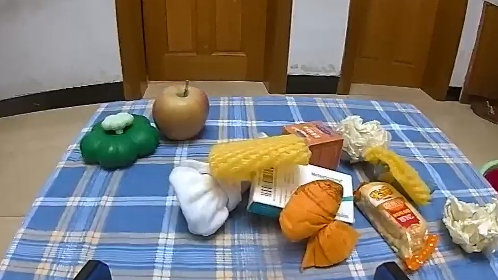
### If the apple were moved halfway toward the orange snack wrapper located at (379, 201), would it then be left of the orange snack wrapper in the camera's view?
yes

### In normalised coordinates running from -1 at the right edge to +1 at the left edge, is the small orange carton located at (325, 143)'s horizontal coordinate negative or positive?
negative

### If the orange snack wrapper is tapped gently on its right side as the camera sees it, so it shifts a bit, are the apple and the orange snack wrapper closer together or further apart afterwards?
closer together

